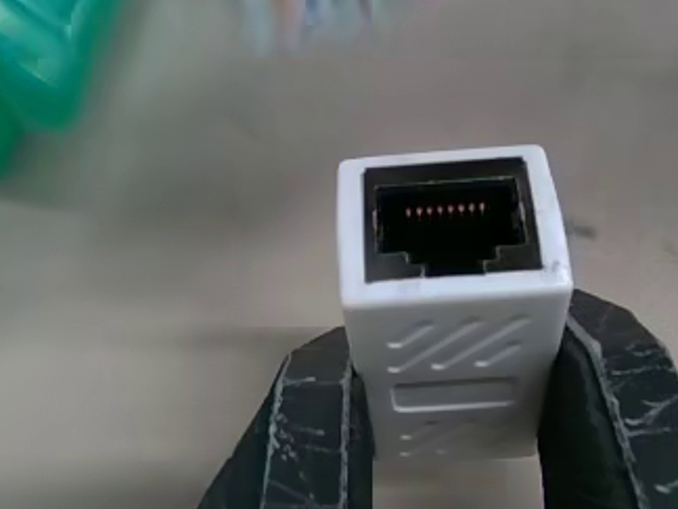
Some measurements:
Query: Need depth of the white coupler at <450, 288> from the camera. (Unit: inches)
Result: The white coupler at <450, 288> sits about 3.0 in away.
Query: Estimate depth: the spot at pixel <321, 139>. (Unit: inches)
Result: 5.6 in, roughly.
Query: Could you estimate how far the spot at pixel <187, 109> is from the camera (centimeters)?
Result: 15.1 cm.
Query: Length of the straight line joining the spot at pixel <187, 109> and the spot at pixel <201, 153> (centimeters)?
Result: They're about 1.2 cm apart.
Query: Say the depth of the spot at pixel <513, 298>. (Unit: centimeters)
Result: About 7.5 cm from the camera.
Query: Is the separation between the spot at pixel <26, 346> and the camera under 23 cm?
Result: yes
